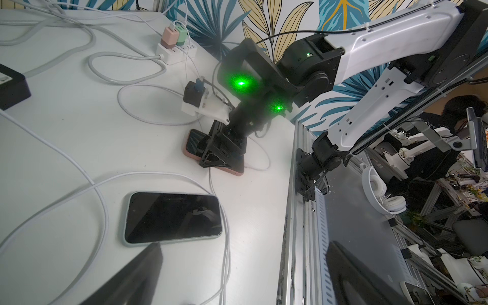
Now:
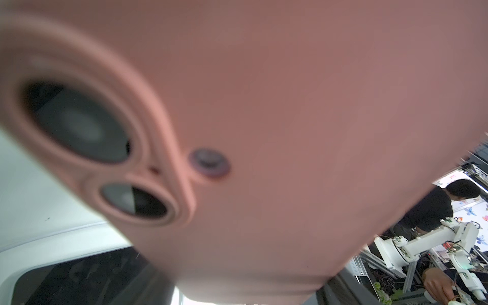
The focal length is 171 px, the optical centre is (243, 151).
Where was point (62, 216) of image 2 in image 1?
[152, 166]
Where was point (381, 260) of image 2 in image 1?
[451, 281]
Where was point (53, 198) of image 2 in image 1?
[147, 154]
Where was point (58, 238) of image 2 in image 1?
[150, 179]
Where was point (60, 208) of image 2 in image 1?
[151, 160]
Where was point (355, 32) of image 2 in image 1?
out of view
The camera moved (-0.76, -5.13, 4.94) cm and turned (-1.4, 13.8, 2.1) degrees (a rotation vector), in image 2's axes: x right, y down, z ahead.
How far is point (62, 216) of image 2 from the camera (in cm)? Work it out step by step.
Match in image 1: (152, 166)
Lens distortion: small
Without the rotation = (152, 166) rotated by (1.4, -13.8, -2.1) degrees = (91, 169)
Parallax in y = 169 − 216 = -47 px
Pixels from centre = 169 − 151 = 18 px
Depth = (focal length × move down − pixels from centre × move ahead) / parallax = (171 × (-5.13) − 18 × 4.94) / (-47) = (-877.23 − 88.92) / (-47) = -966.15 / (-47) = 20.6 cm
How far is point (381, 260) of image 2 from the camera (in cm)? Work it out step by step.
Match in image 1: (451, 281)
Lens distortion: small, but non-square pixels can throw off triangulation
Estimated depth ≈ 79.2 cm
